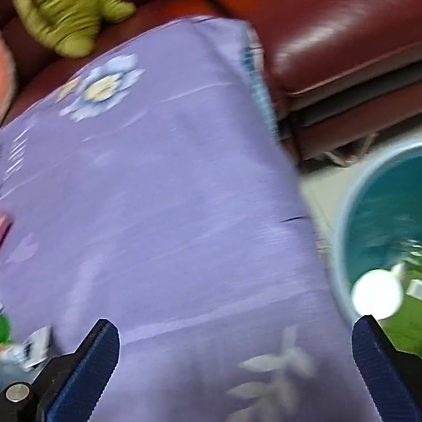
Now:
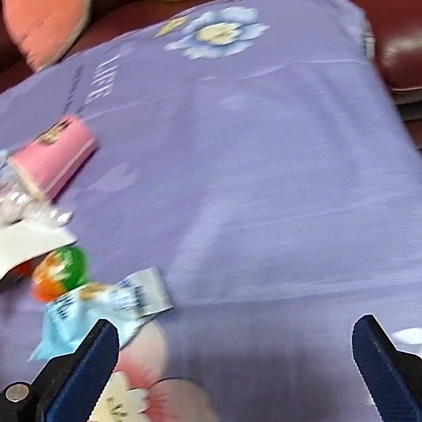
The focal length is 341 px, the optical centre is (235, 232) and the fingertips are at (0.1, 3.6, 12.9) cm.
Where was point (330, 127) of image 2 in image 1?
[181, 163]
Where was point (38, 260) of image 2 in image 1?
out of view
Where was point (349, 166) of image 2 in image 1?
[196, 200]
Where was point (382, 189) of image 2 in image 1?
[226, 215]
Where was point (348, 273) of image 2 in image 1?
[195, 307]
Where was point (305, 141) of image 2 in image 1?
[160, 183]
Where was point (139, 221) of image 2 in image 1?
[41, 284]
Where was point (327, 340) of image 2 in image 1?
[178, 375]
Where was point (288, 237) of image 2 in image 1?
[143, 282]
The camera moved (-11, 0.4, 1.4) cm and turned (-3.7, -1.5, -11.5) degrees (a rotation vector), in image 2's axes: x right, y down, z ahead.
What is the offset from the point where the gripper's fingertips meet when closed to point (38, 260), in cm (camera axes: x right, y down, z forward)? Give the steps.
Same point in image 1: out of view, so can't triangulate
Depth ≈ 29.8 cm
Right of the camera ≈ -19.6 cm
Down from the camera ≈ 2.8 cm
Offset = (right, down, depth) − fingertips = (-19.6, 2.8, 29.8) − (0.1, 3.6, 12.9) = (-19.7, -0.8, 16.9) cm
Between the fingers? no
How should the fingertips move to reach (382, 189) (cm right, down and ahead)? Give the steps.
Same point in image 1: (226, 215)
Lens distortion: too large to triangulate
Depth ≈ 24.7 cm
Right of the camera ≈ 11.4 cm
Down from the camera ≈ -3.4 cm
Offset = (right, down, depth) − fingertips = (11.4, -3.4, 24.7) − (0.1, 3.6, 12.9) = (11.3, -7.0, 11.8) cm
Between the fingers? no
